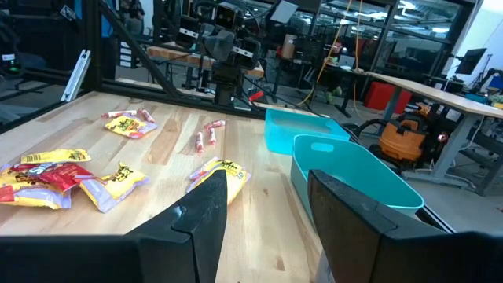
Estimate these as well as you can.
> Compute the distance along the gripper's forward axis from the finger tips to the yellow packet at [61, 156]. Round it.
25 centimetres.
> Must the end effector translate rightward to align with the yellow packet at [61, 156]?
No.
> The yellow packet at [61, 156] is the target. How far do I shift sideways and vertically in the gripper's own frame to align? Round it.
29 centimetres to the left; 10 centimetres down.
